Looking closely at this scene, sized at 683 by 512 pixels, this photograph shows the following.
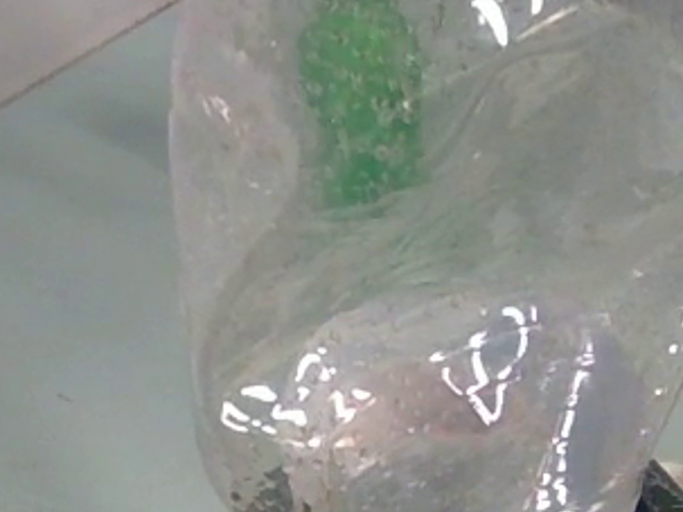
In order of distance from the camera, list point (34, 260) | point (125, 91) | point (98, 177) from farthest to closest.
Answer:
1. point (125, 91)
2. point (98, 177)
3. point (34, 260)

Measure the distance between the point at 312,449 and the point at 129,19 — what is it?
0.73 meters

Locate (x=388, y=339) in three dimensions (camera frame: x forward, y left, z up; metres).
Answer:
(0.089, -0.005, -0.008)

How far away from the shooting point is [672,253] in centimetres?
9.5

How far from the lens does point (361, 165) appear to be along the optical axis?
9.1 centimetres

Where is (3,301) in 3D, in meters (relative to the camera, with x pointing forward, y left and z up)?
(0.554, 0.178, -0.026)

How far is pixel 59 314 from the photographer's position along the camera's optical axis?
539 millimetres

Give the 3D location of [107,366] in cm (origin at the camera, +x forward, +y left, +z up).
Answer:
(50.5, 11.5, -5.6)

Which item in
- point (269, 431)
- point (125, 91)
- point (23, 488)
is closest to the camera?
point (269, 431)

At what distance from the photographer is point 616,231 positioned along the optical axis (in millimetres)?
93

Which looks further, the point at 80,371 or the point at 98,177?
the point at 98,177

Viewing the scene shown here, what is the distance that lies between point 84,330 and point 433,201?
459mm

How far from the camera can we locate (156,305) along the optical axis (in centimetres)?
53.2

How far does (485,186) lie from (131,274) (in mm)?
479

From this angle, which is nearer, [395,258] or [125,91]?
[395,258]

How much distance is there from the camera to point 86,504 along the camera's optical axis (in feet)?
1.46

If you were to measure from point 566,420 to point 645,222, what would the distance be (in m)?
0.02

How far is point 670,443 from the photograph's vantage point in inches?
16.35

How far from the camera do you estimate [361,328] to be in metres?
0.09

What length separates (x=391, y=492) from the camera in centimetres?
8.7

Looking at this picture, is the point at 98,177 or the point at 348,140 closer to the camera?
the point at 348,140
